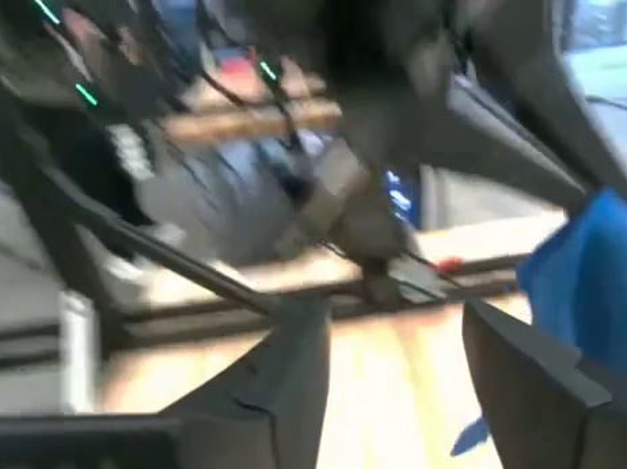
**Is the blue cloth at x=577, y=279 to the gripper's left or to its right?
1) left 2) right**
2

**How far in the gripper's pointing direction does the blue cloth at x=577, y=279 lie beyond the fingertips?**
1.8 cm

